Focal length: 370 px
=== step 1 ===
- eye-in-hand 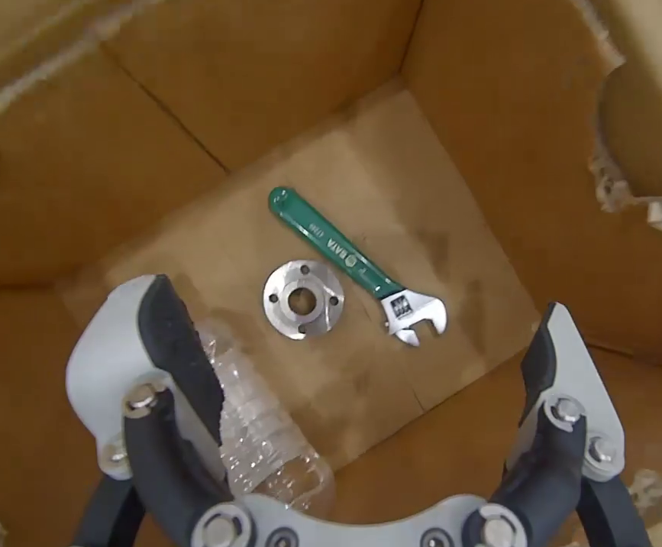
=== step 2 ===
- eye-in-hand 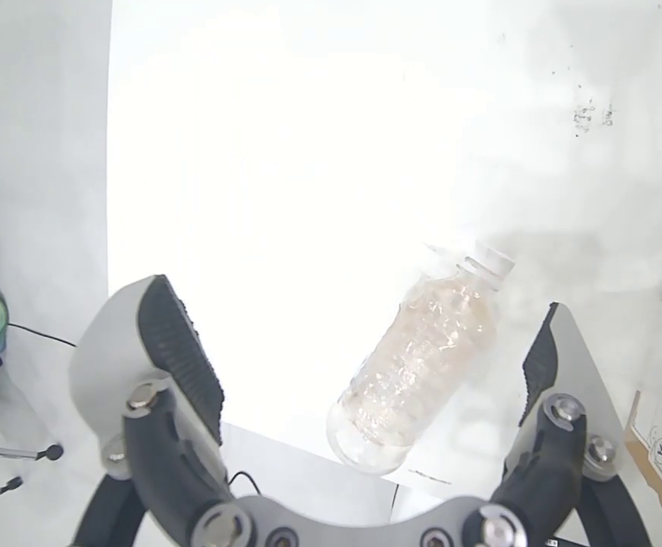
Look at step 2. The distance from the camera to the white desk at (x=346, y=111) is 27.7cm.
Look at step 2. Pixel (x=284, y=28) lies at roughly 28.6cm from the camera.
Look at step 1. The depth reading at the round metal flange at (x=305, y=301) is 26.8cm.
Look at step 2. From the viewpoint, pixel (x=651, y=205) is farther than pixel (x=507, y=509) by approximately 15.3cm.
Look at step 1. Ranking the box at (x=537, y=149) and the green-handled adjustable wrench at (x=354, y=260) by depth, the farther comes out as the green-handled adjustable wrench.
